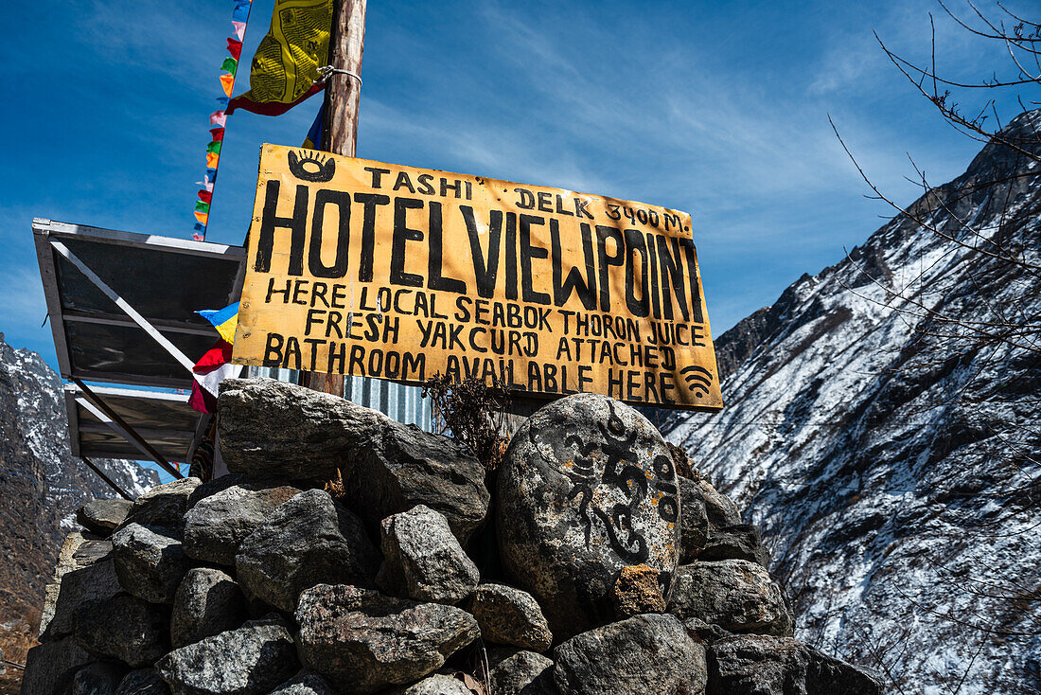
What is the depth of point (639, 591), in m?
3.393
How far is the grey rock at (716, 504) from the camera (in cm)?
441.0
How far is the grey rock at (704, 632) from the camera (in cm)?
359.4
